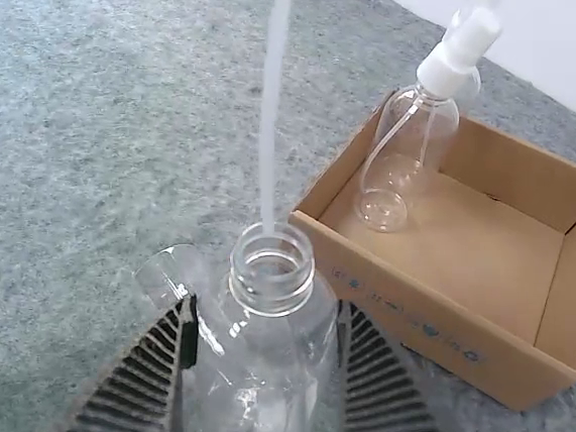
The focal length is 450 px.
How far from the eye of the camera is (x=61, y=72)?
38.4 centimetres

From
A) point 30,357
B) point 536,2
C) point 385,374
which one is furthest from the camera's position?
point 536,2

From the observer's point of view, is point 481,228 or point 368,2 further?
point 368,2

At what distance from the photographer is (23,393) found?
0.775 feet

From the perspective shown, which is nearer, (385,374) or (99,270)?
(385,374)

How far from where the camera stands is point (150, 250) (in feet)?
0.964

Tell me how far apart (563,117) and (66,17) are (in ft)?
1.643

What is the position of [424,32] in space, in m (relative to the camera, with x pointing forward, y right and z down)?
(0.519, 0.154, -0.207)

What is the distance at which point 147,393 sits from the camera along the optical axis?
0.301 ft

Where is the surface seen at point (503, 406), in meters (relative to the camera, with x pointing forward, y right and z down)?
(0.275, 0.130, 0.114)

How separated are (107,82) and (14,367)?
24.5 cm

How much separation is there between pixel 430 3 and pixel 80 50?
394mm

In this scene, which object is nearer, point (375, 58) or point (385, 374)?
point (385, 374)

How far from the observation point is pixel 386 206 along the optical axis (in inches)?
13.67

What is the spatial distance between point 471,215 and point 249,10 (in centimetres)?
30.6

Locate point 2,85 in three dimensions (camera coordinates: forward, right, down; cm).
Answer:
(36.2, -22.8, -10.4)

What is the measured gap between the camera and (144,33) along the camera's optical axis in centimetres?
43.3

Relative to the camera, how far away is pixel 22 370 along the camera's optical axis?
24.2 cm

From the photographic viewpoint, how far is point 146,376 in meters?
0.094

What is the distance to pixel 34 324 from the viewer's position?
256 mm

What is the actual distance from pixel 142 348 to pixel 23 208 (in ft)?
0.803

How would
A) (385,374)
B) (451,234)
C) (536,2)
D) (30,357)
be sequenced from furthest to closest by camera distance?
1. (536,2)
2. (451,234)
3. (30,357)
4. (385,374)

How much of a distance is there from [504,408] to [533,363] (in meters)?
0.055
